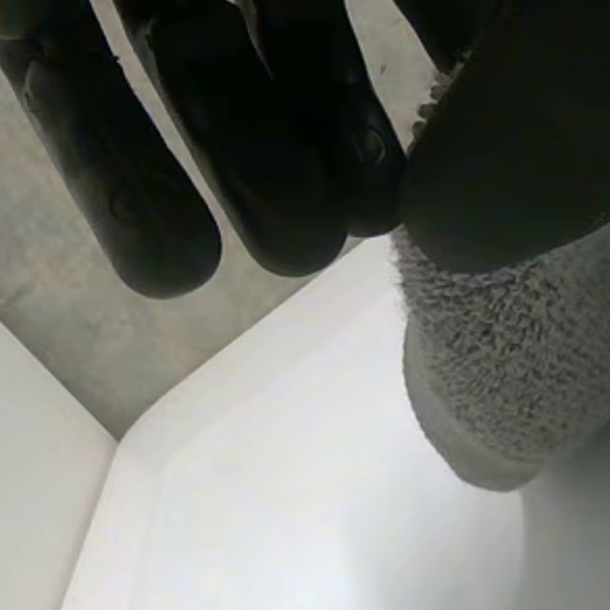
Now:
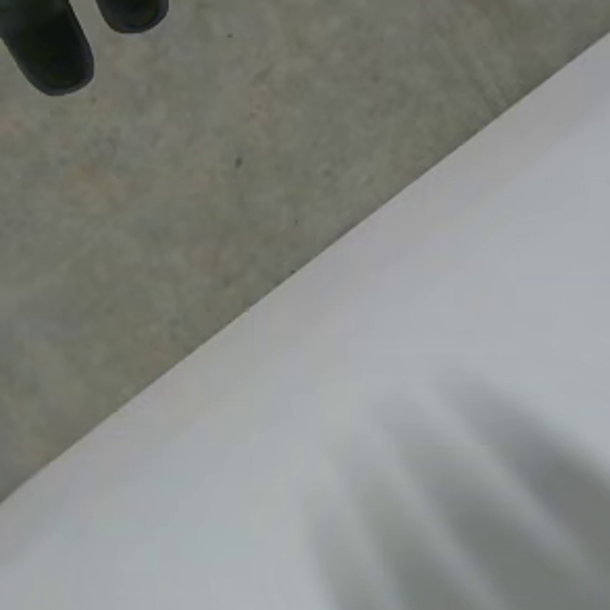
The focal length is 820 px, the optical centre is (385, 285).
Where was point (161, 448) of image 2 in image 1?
[317, 347]
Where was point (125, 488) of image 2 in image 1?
[285, 383]
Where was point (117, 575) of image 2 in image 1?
[294, 456]
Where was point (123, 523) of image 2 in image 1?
[290, 412]
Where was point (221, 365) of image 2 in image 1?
[370, 271]
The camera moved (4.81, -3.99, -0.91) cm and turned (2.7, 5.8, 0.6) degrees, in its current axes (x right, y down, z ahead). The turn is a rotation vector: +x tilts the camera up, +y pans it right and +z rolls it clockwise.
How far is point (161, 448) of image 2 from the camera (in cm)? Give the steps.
Same point in image 1: (317, 347)
Lens distortion: small
With the camera's turn undone = (317, 347) rotated by (-2.7, -5.8, -0.6) degrees = (233, 388)
Shift in x = 233 - 161 = 72 px
Pixels from centre = 233 - 385 = -152 px
Depth = (focal length · move right - pixels from centre · move ahead) / shift = (820 · 4.81 - (-152) · (-0.91)) / 72 = (3944.2 - 138.32) / 72 = 3805.88 / 72 = 52.9 cm
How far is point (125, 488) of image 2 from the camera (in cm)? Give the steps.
Same point in image 1: (285, 383)
Lens distortion: small
With the camera's turn undone = (285, 383) rotated by (-2.7, -5.8, -0.6) degrees = (200, 426)
Shift in x = 200 - 125 = 75 px
Pixels from centre = 200 - 385 = -185 px
Depth = (focal length · move right - pixels from centre · move ahead) / shift = (820 · 4.81 - (-185) · (-0.91)) / 75 = (3944.2 - 168.35) / 75 = 3775.85 / 75 = 50.3 cm
